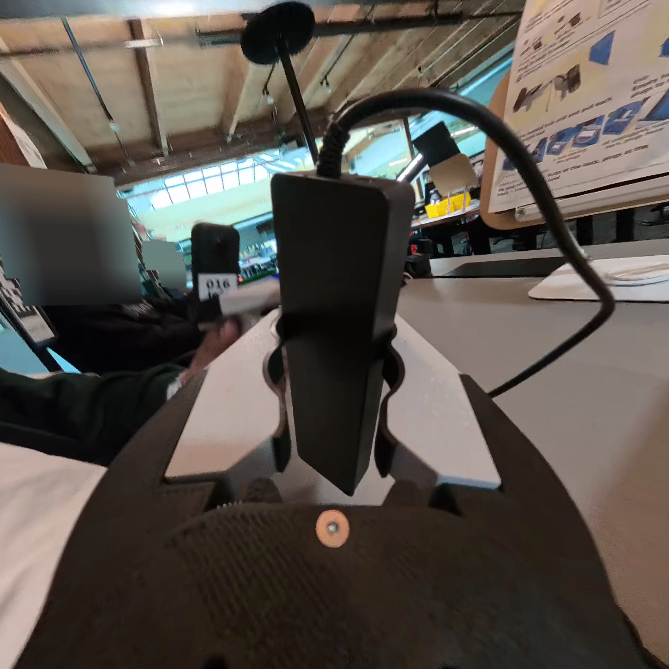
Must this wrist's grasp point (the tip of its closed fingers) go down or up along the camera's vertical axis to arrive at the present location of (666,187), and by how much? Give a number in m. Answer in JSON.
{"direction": "up", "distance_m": 0.133}

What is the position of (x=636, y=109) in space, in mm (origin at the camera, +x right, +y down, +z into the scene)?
(322, -240, 299)

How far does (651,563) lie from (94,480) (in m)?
0.42

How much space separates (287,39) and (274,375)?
6.972 ft

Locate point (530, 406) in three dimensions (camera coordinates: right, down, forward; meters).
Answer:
(0.185, 0.068, 0.264)

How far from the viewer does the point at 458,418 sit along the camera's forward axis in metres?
0.07

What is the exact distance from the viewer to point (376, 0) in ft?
7.23

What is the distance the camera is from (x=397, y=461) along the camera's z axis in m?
0.07

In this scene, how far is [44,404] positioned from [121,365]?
2.300 feet

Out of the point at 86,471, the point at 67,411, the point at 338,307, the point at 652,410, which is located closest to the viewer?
the point at 338,307

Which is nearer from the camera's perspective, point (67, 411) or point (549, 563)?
point (549, 563)

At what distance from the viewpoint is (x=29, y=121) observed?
12.068ft

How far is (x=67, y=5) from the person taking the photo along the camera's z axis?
1.49 m

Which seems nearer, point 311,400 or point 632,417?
point 311,400

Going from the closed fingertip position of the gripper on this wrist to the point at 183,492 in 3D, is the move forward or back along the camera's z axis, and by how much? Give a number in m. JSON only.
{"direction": "back", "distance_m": 0.094}

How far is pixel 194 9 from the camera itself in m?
1.73

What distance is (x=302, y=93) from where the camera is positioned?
5000mm

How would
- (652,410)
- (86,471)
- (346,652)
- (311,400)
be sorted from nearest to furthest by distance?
(346,652), (311,400), (652,410), (86,471)

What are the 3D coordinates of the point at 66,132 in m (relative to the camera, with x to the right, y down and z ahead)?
(-3.630, -2.739, 3.800)

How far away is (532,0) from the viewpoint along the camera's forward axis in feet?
1.30

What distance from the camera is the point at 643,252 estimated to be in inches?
18.49

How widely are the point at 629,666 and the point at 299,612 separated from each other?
4.7cm

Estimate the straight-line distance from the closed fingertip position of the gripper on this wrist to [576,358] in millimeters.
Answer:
301

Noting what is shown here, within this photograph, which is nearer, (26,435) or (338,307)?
(338,307)

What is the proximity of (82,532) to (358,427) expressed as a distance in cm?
9.5

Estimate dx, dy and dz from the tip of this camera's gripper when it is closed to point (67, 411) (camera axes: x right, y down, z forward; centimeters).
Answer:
(-34.5, 11.4, 21.0)

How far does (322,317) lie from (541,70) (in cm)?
52.3
